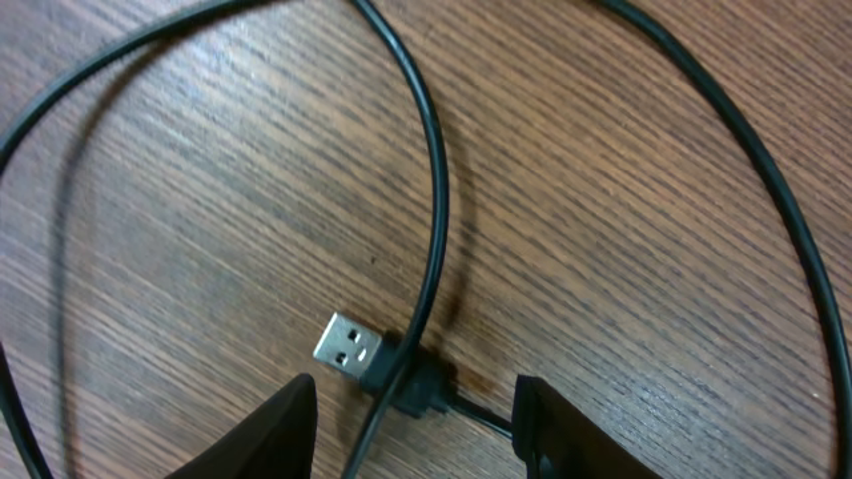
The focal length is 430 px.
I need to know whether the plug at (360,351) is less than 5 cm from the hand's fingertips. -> Yes.
